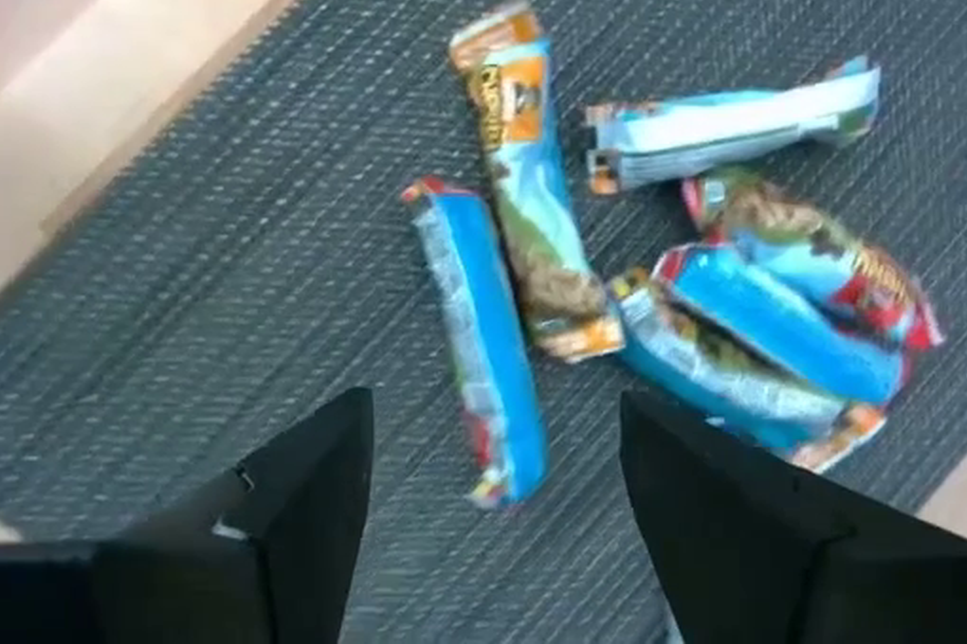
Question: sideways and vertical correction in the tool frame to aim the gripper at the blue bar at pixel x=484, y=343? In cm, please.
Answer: right: 0.5 and down: 3.3

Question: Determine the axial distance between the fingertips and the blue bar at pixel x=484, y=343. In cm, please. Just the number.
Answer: 11.0

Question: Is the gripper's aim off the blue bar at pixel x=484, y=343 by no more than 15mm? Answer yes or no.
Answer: No.

